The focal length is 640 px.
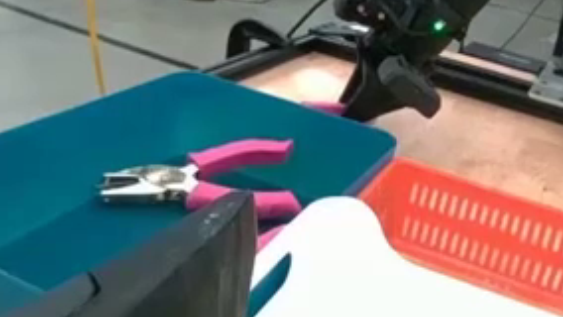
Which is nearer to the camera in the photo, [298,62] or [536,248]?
[536,248]

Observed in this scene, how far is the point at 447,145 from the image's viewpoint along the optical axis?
652 mm

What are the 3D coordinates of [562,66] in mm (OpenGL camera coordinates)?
(368, 120, -794)

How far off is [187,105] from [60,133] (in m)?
0.11

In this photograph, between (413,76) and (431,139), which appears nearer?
(413,76)

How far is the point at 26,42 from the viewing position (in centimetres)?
321.2

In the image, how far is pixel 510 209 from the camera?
0.42 m

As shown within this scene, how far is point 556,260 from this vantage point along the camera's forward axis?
1.351ft

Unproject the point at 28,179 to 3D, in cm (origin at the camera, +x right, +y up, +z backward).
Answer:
(-15.4, -1.1, -42.6)

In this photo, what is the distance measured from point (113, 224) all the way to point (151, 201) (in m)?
0.03

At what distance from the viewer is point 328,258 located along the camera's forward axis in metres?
0.32

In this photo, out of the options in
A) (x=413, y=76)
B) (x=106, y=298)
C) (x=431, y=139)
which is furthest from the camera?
(x=431, y=139)

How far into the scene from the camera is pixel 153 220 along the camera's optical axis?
0.46 meters

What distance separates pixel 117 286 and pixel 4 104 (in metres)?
2.72

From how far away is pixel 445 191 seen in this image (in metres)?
0.44

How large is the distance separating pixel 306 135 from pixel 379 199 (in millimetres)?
75

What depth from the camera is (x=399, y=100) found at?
58.4 cm

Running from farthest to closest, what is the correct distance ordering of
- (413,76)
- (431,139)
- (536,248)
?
1. (431,139)
2. (413,76)
3. (536,248)

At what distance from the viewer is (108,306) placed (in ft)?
0.23

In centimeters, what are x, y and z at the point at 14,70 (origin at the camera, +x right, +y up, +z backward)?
(-111.2, 38.2, -287.7)

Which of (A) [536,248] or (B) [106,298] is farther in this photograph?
(A) [536,248]

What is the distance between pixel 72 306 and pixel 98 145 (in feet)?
1.36

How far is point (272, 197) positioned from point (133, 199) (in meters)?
0.09
